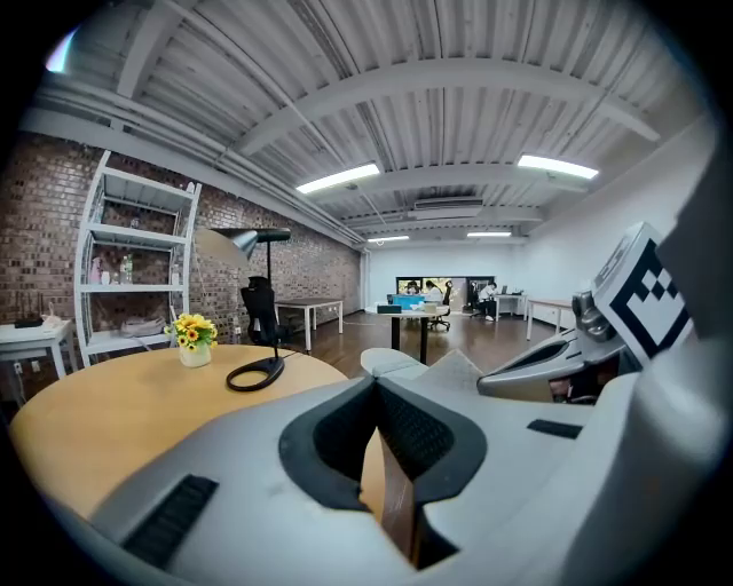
What's the camera's distance to point <368, 248>, in metres?
Answer: 6.43
Which is the more faraway one, point <245, 171> or point <465, 153>?
Answer: point <465, 153>
Distance from point <523, 219> to point <506, 174>, in metres?
Answer: 2.17
Tell me the distance from the viewpoint to point <506, 174>. (Unit: metres)
Answer: 2.10
Work out how far point <323, 258> is from the camera's viewpoint. (Unit: metres)
Answer: 4.58
I want to know how far point <245, 171> is from point <368, 248>. (Unit: metres)
Answer: 4.90
